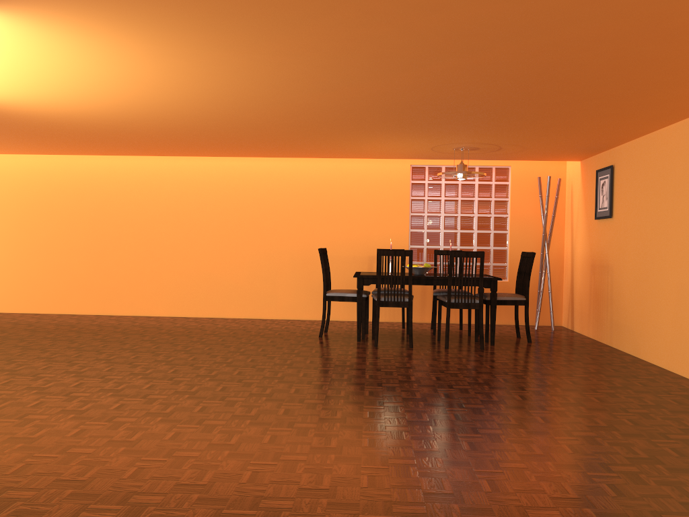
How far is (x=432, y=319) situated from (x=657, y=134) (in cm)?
262

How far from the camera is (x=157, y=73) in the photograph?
3135mm

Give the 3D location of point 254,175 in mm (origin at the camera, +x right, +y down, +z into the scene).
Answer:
(-994, -913, 6554)

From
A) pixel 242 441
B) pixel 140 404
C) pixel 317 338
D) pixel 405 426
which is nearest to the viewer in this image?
pixel 242 441

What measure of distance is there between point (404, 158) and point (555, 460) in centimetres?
410

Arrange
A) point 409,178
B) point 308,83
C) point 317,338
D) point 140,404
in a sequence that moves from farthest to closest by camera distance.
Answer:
1. point 409,178
2. point 317,338
3. point 308,83
4. point 140,404

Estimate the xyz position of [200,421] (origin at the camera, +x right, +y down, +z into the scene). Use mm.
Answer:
(-665, 755, 2760)

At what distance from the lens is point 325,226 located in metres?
6.53

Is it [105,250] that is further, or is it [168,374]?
[105,250]

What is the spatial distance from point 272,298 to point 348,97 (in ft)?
11.2

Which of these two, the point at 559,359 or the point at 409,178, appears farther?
the point at 409,178

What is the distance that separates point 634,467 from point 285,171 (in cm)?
493

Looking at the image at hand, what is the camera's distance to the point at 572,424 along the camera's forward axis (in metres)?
2.83

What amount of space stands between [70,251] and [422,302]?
12.9 ft

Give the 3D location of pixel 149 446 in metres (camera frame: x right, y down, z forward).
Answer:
(-0.79, 0.76, 2.41)

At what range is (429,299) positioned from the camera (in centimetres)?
650

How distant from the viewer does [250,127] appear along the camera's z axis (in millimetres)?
4560

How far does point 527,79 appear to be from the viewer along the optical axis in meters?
3.12

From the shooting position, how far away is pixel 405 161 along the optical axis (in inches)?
255

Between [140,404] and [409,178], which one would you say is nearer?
[140,404]

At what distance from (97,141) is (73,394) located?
9.45 ft

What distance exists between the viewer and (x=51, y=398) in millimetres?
3110

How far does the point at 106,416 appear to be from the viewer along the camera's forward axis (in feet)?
9.24
